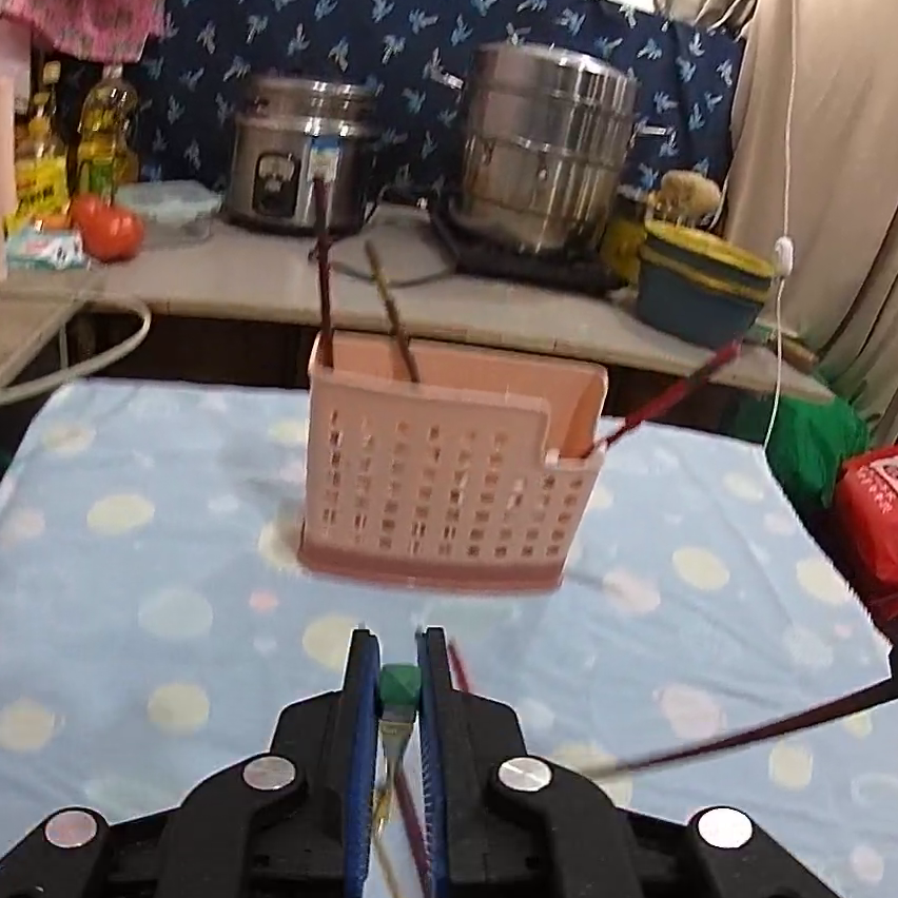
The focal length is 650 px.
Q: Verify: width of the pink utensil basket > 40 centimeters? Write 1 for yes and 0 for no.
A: 0
